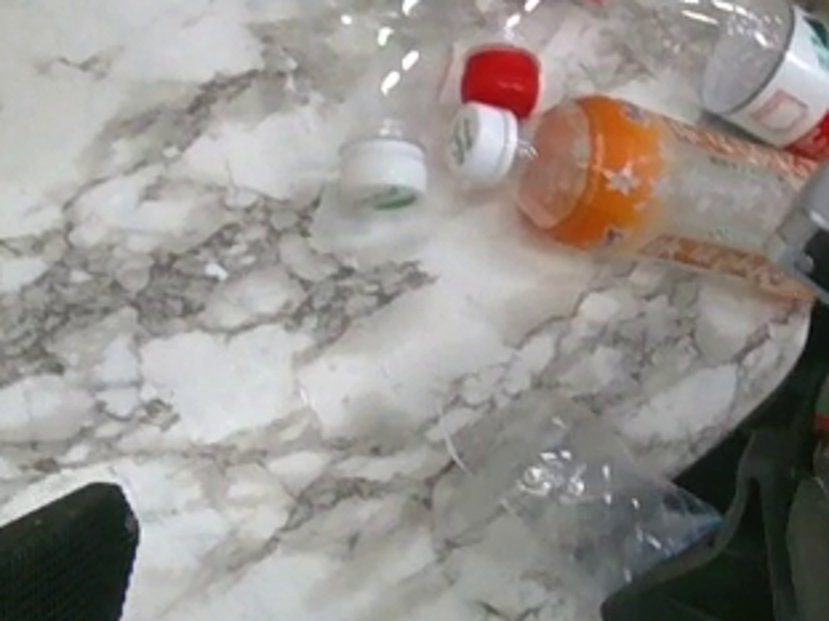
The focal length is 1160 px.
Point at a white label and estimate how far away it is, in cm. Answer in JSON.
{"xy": [806, 86], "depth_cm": 54.4}
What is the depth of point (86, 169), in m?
0.411
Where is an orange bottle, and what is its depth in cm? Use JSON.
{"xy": [641, 187], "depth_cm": 46.6}
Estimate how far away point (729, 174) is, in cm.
49.2
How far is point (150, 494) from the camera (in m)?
0.399
